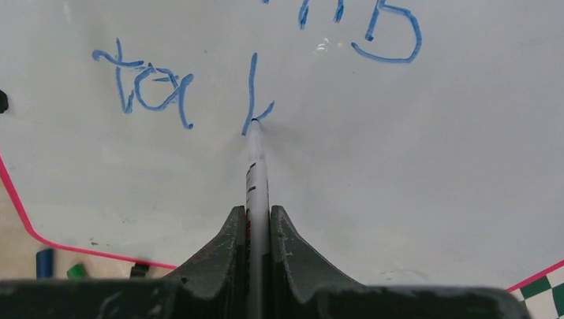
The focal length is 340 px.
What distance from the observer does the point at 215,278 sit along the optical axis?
0.230 feet

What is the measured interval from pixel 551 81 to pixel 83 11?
0.703ft

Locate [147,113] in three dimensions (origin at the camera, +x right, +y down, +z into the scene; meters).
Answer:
(-0.074, -0.026, 0.185)

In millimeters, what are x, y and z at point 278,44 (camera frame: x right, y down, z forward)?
(-2, -52, 154)

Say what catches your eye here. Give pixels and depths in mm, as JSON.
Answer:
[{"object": "white marker", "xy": [255, 171], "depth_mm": 157}]

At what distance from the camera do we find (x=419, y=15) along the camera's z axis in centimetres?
14.2

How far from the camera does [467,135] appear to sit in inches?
7.31

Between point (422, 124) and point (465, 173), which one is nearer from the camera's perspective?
point (422, 124)

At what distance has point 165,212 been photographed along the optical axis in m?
0.252

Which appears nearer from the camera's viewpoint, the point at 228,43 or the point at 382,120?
the point at 228,43

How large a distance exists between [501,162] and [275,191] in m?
0.135

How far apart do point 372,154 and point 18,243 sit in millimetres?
320

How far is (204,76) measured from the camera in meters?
0.168

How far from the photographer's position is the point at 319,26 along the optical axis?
14.8 cm

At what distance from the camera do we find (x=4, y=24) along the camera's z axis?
151 mm

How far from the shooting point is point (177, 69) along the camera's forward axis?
0.543ft

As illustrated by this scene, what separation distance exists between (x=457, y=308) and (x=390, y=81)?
14.7 centimetres

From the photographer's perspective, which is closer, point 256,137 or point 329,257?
point 256,137
